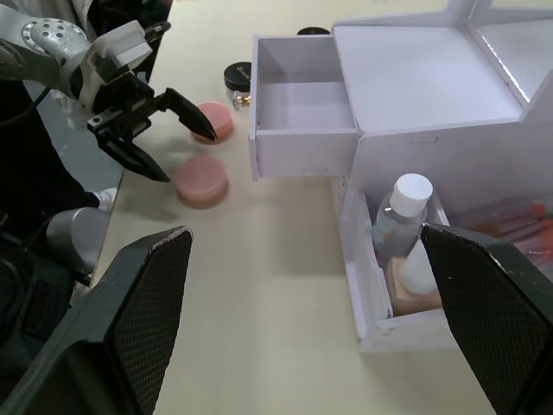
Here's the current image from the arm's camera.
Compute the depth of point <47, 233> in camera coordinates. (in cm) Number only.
45.8
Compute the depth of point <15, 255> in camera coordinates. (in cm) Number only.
38.2
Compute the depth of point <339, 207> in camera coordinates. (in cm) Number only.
31.8
